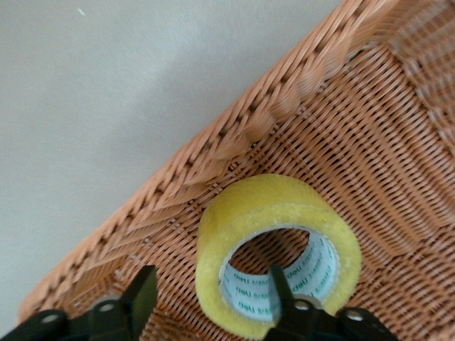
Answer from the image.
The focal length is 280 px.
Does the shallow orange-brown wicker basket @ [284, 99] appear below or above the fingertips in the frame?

above

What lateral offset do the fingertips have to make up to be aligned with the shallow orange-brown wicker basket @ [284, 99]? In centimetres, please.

4.0 right

